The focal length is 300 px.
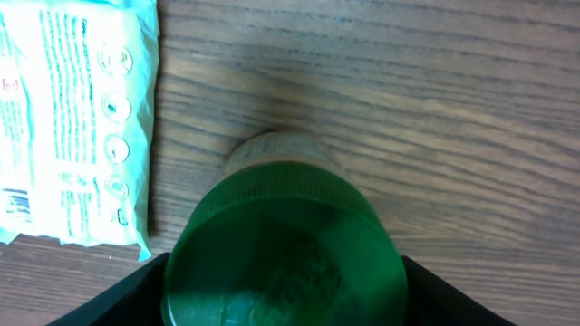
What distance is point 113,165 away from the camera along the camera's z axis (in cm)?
13.1

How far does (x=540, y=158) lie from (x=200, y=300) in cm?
18.2

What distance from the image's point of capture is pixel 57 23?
11.1 cm

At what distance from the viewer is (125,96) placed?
0.400ft

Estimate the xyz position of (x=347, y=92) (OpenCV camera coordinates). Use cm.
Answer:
(3.0, -3.4, 14.5)

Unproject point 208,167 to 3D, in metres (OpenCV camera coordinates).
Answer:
(-0.041, 0.003, 0.153)

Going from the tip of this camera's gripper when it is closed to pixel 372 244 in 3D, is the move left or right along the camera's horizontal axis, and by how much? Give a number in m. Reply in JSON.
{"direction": "right", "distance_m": 0.021}

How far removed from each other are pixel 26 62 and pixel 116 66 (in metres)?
0.04

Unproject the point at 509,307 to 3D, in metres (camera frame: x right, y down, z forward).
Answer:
(0.139, 0.091, 0.182)

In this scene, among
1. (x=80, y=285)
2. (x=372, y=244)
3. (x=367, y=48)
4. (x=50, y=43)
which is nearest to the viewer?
(x=372, y=244)

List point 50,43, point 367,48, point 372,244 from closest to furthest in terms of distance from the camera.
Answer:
point 372,244 < point 50,43 < point 367,48

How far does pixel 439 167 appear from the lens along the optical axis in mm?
156

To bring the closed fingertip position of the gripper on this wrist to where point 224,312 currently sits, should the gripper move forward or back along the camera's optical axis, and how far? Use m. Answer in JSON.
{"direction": "back", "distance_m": 0.022}

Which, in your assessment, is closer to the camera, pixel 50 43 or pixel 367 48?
pixel 50 43

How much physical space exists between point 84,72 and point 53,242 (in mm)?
104

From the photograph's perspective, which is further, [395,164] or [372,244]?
[395,164]

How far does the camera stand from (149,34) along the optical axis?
12.2 cm

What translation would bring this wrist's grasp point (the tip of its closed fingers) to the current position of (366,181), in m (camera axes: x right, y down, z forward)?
(0.043, -0.024, 0.062)

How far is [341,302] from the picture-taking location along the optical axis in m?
0.07

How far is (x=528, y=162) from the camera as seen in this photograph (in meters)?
0.16

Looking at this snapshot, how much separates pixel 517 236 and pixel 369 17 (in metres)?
0.15

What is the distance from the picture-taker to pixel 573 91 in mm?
147

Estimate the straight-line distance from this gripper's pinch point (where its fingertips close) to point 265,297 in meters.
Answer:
0.02

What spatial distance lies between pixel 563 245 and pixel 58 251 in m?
0.29

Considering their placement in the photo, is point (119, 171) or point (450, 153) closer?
point (119, 171)

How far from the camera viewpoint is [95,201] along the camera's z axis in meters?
0.14
